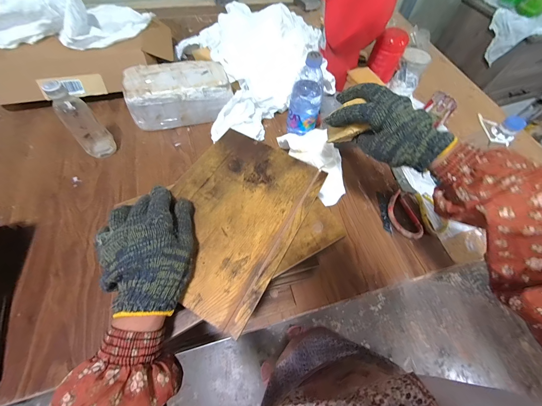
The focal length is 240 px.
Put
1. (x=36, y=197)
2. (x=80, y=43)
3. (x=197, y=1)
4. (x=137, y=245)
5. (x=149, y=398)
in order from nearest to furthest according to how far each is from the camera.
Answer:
(x=149, y=398) < (x=137, y=245) < (x=36, y=197) < (x=80, y=43) < (x=197, y=1)

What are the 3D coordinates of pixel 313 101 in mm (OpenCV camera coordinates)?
(93, -223, 515)

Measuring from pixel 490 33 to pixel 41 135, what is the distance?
1711mm

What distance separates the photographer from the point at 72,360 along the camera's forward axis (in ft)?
1.149

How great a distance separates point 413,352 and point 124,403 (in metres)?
1.385

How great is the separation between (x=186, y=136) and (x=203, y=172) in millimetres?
300

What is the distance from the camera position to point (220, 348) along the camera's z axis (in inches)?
43.14

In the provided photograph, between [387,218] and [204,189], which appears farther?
[387,218]

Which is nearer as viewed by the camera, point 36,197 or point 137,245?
point 137,245

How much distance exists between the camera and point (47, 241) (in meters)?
0.440

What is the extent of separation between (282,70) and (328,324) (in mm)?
1144

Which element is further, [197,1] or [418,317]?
[418,317]

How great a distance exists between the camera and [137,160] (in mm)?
546

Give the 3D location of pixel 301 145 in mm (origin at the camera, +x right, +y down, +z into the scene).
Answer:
(62, -119, 481)

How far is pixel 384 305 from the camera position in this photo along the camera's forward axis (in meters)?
1.243

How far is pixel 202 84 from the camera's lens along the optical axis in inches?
21.03

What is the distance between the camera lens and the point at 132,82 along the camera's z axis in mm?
521

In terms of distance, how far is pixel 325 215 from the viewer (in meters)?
0.329

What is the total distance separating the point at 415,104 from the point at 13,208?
1030 millimetres

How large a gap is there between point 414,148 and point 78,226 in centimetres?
58.6

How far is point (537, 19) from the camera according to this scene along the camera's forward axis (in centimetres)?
102.4

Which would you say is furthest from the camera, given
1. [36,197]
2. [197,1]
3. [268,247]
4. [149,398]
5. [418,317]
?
[418,317]

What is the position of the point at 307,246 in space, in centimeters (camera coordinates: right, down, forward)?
(4.7, 5.7, 30.7)
